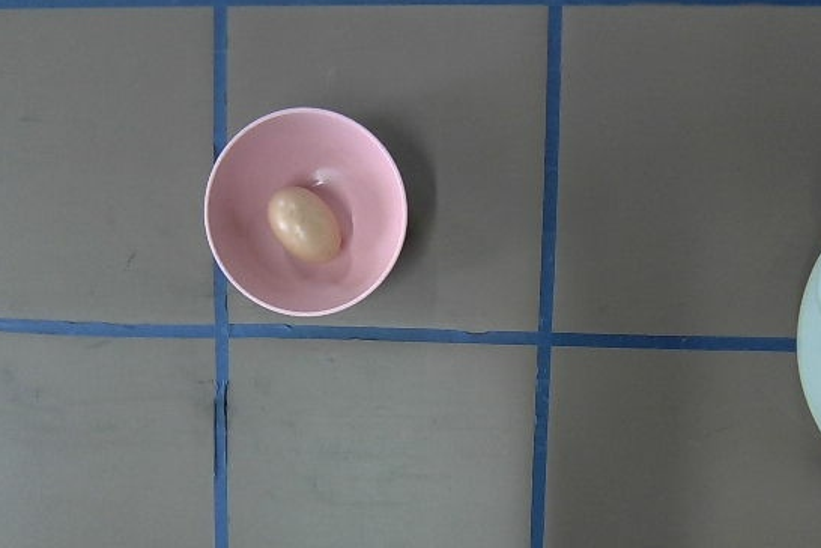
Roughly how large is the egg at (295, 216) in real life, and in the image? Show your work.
Physical size: about 5.9 cm
Opposite edges: (273, 194), (334, 254)
Size in pixels = sqrt((334 - 273)^2 + (254 - 194)^2) = 86 px
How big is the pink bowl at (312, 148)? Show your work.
Physical size: about 13.4 cm
Opposite edges: (305, 109), (305, 315)
Size in pixels = 315 - 109 = 206 px
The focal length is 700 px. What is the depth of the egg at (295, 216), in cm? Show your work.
Distance from the camera = focal length * physical size / size in pixels = 700 * 5.9 / 86 = 48.0 cm
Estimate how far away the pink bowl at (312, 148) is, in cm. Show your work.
Distance from the camera = focal length * physical size / size in pixels = 700 * 13.4 / 206 = 45.5 cm
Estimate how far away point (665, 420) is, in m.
0.50
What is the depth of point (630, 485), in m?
0.51
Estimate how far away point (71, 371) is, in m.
0.53
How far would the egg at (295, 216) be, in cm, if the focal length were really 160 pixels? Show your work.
Distance from the camera = focal length * physical size / size in pixels = 160 * 5.9 / 86 = 11.0 cm
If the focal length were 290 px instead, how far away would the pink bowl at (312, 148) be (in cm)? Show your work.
Distance from the camera = focal length * physical size / size in pixels = 290 * 13.4 / 206 = 18.9 cm
